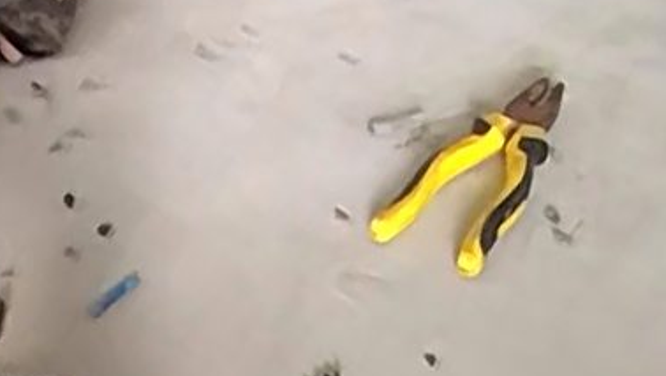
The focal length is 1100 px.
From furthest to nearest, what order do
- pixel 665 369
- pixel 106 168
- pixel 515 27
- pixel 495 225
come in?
pixel 515 27 → pixel 106 168 → pixel 495 225 → pixel 665 369

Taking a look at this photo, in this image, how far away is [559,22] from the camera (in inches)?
33.16

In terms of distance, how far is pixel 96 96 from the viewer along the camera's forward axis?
0.745 meters

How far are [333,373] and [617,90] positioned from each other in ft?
1.129

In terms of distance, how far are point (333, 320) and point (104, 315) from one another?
0.122 meters

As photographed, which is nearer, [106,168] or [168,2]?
[106,168]

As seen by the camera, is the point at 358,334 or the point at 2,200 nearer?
the point at 358,334

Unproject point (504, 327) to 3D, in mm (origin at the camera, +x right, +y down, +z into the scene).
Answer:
(93, 75, 596)

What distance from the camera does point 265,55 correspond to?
0.801m

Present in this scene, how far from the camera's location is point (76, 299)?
1.963 feet

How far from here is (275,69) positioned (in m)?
0.787

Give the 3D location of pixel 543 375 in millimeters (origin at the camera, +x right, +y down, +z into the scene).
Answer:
(110, 97, 572)

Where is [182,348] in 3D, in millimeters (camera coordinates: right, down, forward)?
(-79, 84, 576)

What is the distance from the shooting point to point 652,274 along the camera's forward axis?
0.626 m

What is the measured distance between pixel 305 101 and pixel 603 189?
8.20 inches

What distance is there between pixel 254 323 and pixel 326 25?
31.5cm

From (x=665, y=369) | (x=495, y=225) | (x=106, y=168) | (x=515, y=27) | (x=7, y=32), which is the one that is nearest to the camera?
(x=665, y=369)

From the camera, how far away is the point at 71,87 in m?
0.752

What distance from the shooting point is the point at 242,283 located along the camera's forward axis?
613 millimetres

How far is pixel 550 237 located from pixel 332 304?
0.469 ft

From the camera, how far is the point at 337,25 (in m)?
0.831

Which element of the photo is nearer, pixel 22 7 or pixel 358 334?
pixel 358 334

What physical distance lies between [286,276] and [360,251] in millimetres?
49
